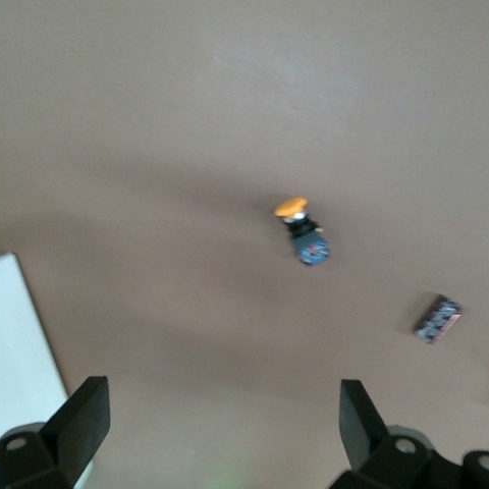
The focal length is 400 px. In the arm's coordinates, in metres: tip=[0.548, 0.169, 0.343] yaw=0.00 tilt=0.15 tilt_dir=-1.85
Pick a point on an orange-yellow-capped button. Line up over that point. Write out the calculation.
Orange-yellow-capped button: at (293, 206)
Where the gripper would land: (253, 221)
Offset right in the image ~ 0.049 m
Offset up in the image ~ 0.024 m
Image right, in the arm's axes = (cos(yaw), sin(yaw)) = (cos(0.00), sin(0.00)) = (1.000, 0.000)
Image up, in the arm's axes = (-sin(yaw), cos(yaw)) = (0.000, 1.000)
Move = offset right * image right + offset up * image up = 0.049 * (1.000, 0.000) + 0.024 * (0.000, 1.000) = (0.049, 0.024) m
Target = tip + move = (0.548, 0.169) + (0.049, 0.024) = (0.597, 0.193) m
Length of the move = sqrt(0.049**2 + 0.024**2) = 0.055 m
Lined up before the move (within 0.02 m)? 0.055 >= 0.02, so no
